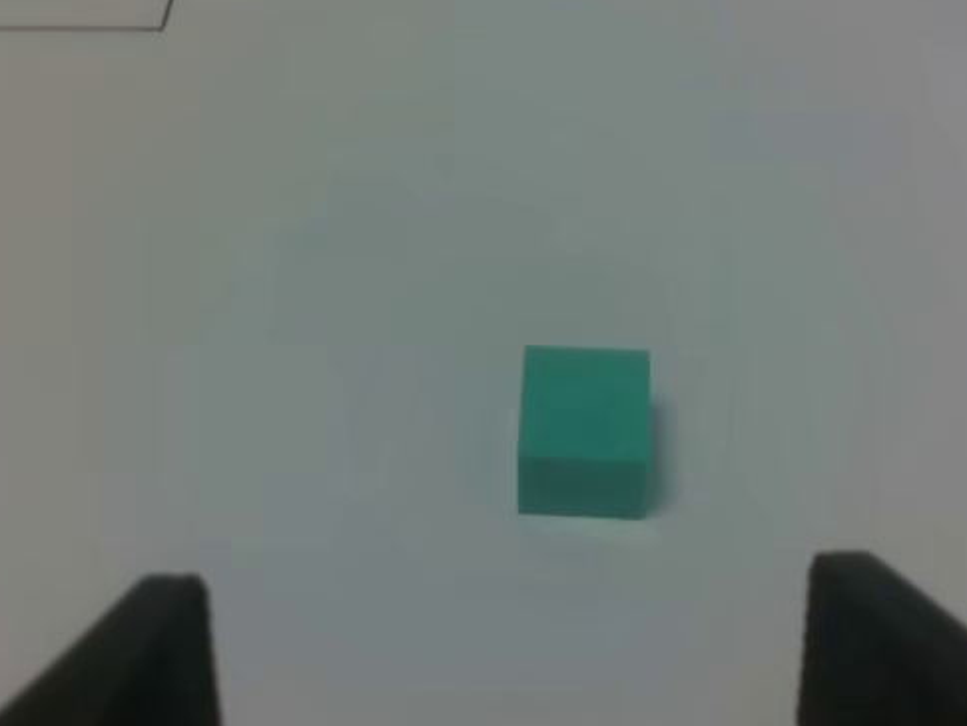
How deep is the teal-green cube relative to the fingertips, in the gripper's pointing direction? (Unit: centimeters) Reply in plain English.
Moving straight along its axis, the tool tip reaches the level of the teal-green cube after 22 centimetres.
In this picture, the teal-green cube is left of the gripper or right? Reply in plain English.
Relative to my fingers, the teal-green cube is on my right.
